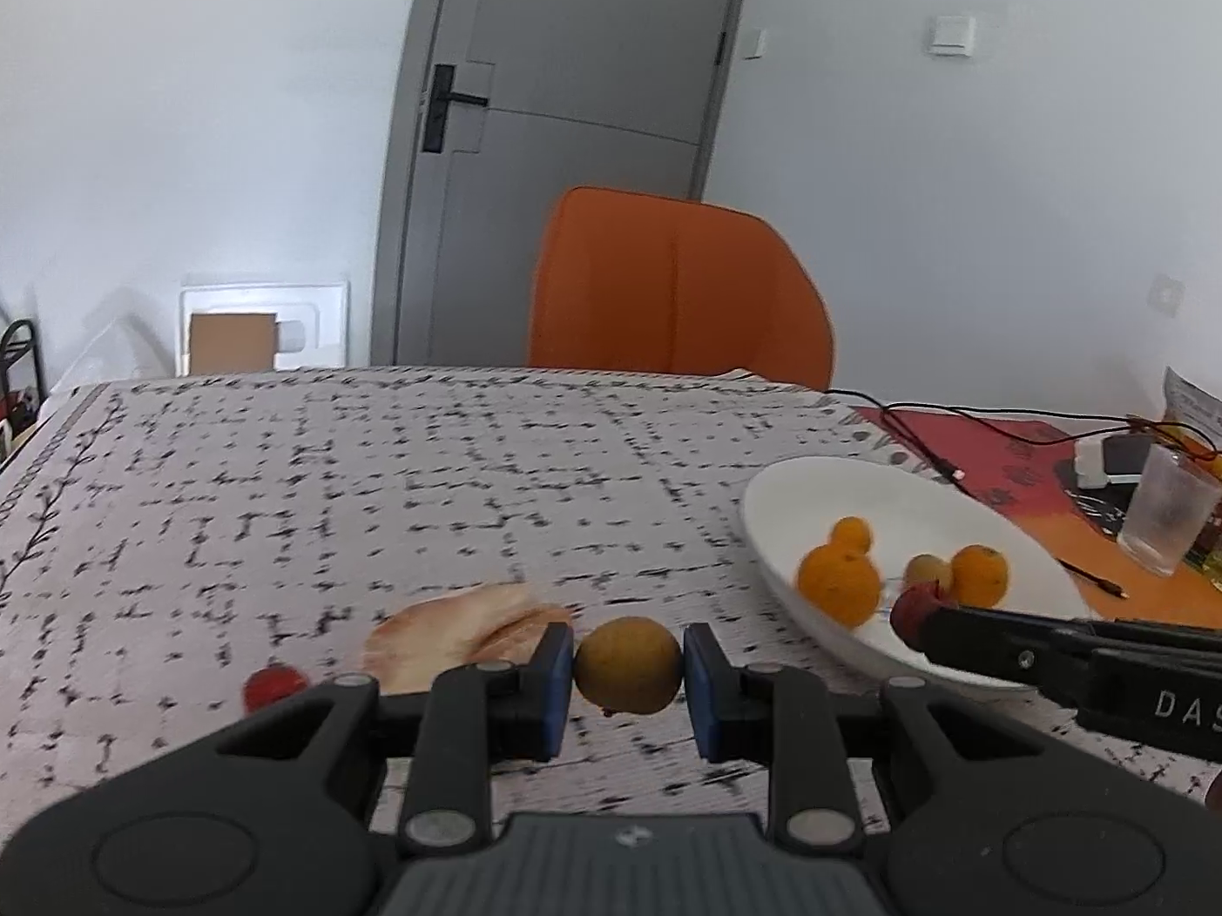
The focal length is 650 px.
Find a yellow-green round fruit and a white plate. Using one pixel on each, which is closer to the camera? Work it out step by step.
Yellow-green round fruit: pixel (626, 659), depth ≈ 13.0 cm
White plate: pixel (791, 506), depth ≈ 35.7 cm
Depths: 13.0 < 35.7
Closer: yellow-green round fruit
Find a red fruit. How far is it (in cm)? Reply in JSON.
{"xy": [268, 683], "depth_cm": 18.5}
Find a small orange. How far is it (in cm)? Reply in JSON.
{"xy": [839, 581], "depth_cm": 28.2}
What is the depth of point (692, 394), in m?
0.561
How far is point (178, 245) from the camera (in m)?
1.269
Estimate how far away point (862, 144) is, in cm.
116.5
